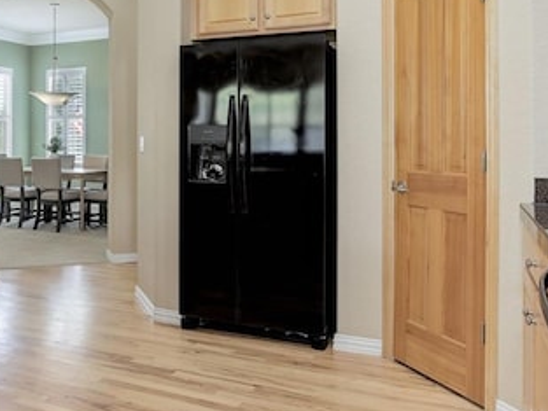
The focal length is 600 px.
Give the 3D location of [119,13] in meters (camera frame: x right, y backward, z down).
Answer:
(-1.47, -5.51, -1.83)

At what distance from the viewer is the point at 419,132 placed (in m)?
3.01

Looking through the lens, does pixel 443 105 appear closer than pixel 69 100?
Yes

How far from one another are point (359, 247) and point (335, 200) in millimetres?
286

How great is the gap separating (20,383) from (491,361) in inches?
81.3

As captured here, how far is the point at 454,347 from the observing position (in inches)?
112

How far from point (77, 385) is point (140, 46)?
236cm

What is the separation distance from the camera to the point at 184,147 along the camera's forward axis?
11.9 ft

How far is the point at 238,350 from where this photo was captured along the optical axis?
11.0ft

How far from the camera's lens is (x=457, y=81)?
2790 mm

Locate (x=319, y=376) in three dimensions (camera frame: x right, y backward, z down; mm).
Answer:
(206, -2986, 823)

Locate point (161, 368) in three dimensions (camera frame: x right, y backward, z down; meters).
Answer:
(-0.57, -3.02, 0.82)

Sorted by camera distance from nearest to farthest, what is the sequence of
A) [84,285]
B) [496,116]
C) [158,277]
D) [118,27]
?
[496,116] → [158,277] → [84,285] → [118,27]

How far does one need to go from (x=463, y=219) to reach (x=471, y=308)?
386mm

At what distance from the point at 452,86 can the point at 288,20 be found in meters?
1.14

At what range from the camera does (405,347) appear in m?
3.15

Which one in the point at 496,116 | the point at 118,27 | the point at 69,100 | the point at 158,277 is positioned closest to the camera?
the point at 496,116

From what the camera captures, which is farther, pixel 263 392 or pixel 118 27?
pixel 118 27

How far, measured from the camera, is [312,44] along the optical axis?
325 centimetres

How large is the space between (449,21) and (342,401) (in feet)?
5.77

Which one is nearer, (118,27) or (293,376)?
(293,376)

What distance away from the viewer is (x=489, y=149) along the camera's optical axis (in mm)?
2620

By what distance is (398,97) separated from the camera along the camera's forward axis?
10.2ft
